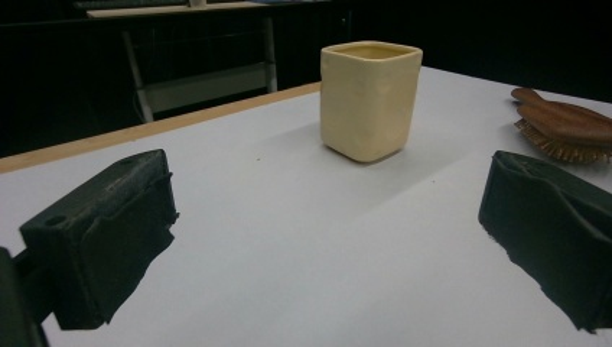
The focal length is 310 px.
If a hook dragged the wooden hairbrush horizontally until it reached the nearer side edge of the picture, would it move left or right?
Right.
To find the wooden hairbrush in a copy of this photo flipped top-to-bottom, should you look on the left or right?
Right.
